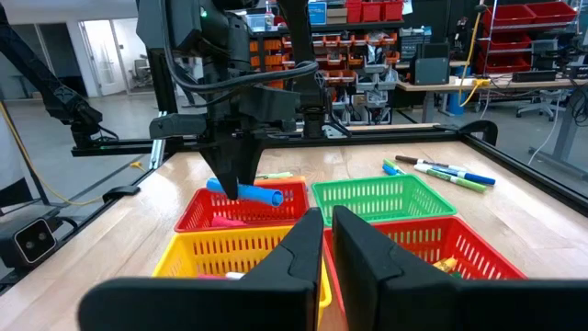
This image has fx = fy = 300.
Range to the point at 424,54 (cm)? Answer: Close to 201.2 cm.
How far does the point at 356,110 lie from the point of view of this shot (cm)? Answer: That's 218.7 cm.
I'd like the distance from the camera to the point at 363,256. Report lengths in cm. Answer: Around 7.0 cm.
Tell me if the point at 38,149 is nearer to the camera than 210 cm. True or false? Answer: False.
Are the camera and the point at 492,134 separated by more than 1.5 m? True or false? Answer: False.
